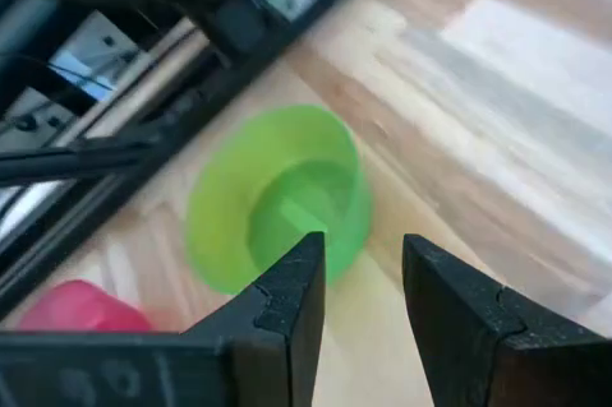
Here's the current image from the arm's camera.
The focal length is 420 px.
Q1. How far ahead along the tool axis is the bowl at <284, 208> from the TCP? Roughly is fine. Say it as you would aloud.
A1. Sixteen centimetres.

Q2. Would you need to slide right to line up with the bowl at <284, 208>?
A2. No.

